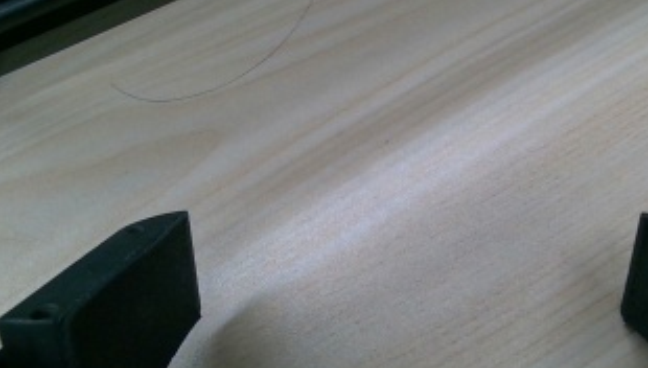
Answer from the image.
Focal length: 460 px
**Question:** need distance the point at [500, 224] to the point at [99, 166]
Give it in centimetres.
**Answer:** 13.3 cm

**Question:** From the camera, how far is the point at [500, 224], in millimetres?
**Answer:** Roughly 128 mm from the viewpoint.

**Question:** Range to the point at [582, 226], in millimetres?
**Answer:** 123 mm, roughly.

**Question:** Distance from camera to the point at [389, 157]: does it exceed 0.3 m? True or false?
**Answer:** False

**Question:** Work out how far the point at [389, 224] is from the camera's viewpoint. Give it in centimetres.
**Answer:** I'd estimate 13.4 cm.

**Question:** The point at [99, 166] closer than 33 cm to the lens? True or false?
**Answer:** True

